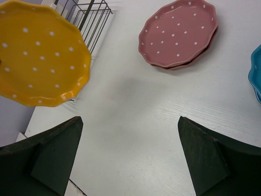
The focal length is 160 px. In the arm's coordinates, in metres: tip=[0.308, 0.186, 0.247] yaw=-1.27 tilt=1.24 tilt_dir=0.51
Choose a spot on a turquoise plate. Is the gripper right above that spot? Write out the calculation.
Turquoise plate: at (256, 75)
Where the gripper would land: (189, 138)
Offset right in the image ≈ 0.132 m
Offset up in the image ≈ 0.096 m
Image right, in the arm's axes = (cos(yaw), sin(yaw)) = (cos(-1.27), sin(-1.27)) = (0.296, -0.955)
Image up, in the arm's axes = (-sin(yaw), cos(yaw)) = (0.955, 0.296)
Move = offset right × image right + offset up × image up = 0.132 × (0.296, -0.955) + 0.096 × (0.955, 0.296) = (0.131, -0.098) m
Target = tip + move = (0.308, 0.186) + (0.131, -0.098) = (0.439, 0.088) m
Length of the move = √(0.131² + (-0.098)²) = 0.164 m
Lined up (within 0.02 m)? 0.164 ≥ 0.02, so no
